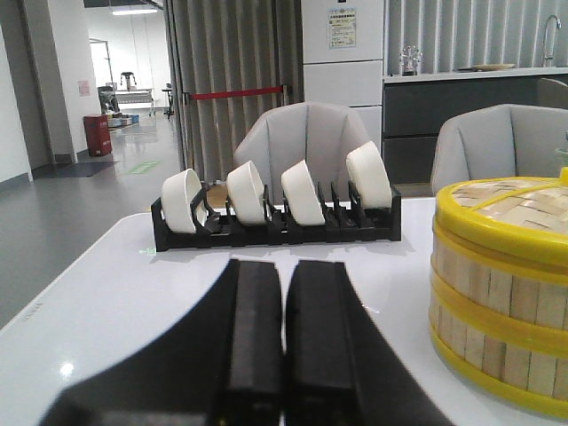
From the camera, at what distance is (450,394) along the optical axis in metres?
0.378

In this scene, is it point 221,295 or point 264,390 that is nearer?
point 264,390

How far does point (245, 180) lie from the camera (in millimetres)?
724

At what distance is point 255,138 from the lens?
60.40 inches

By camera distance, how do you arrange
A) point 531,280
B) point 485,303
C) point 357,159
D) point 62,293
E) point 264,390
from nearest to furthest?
1. point 264,390
2. point 531,280
3. point 485,303
4. point 62,293
5. point 357,159

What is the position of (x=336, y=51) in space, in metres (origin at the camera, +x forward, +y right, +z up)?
(2.855, 0.340, 0.931)

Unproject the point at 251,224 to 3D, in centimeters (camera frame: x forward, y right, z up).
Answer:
(73.6, -5.6, -5.2)

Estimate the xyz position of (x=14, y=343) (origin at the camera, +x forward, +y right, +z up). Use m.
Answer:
(0.490, -0.302, -0.167)

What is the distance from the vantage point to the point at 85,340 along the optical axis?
489mm

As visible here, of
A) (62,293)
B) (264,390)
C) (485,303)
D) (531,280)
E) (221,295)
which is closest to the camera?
(264,390)

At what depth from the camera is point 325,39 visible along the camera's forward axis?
111.55 inches

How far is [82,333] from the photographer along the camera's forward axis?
503mm

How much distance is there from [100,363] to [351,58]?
271.4 cm

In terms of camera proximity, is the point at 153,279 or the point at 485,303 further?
the point at 153,279

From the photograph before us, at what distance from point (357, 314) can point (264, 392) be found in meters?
0.028

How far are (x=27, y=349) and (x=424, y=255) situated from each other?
0.528m

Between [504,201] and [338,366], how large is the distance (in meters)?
0.357

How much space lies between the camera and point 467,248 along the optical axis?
0.371 meters

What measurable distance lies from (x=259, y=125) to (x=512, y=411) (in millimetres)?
1304

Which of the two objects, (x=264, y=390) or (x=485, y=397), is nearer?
(x=264, y=390)

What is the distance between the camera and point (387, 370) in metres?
0.078

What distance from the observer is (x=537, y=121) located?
3.563 feet
